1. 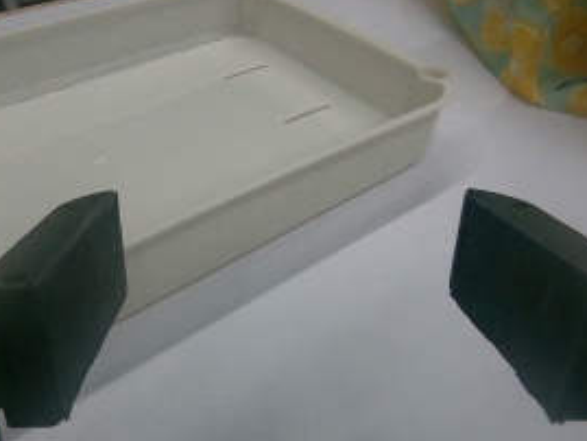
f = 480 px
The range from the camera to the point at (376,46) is twenty-seven centimetres.
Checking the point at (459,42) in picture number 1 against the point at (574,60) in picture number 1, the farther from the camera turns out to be the point at (459,42) in picture number 1.
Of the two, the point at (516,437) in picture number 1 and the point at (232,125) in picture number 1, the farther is the point at (232,125) in picture number 1.
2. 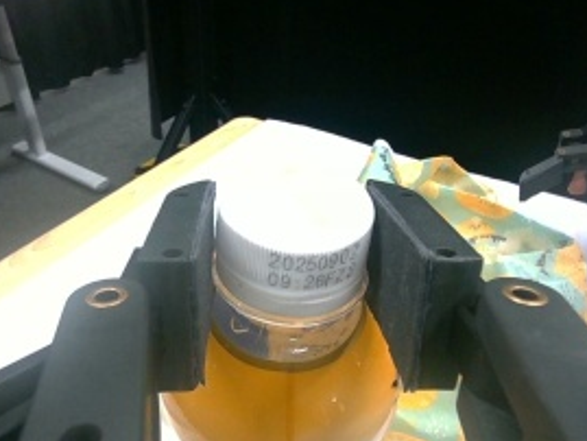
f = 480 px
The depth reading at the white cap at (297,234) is nine centimetres.
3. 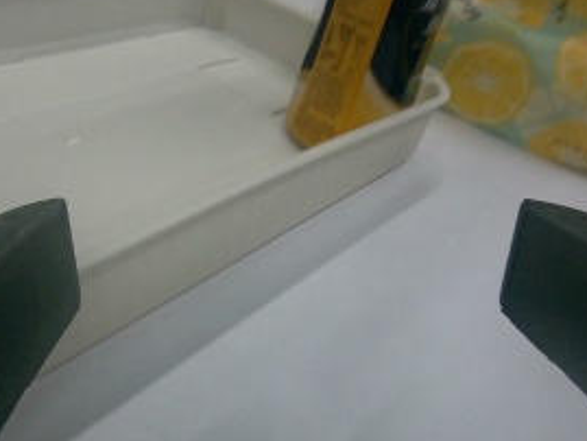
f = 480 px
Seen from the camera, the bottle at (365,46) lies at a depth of twenty centimetres.
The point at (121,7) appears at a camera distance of twenty-nine centimetres.
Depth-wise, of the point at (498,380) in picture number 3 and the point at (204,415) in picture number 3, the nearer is the point at (204,415) in picture number 3.
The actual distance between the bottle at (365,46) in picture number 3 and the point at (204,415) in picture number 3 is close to sixteen centimetres.
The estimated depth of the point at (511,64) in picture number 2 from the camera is one hundred fourteen centimetres.
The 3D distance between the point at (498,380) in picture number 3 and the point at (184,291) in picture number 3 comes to eleven centimetres.
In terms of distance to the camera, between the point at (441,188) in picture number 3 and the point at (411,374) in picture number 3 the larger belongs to the point at (441,188) in picture number 3.
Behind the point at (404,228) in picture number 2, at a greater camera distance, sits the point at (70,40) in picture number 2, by two hundred fifteen centimetres.
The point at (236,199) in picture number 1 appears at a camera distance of eighteen centimetres.
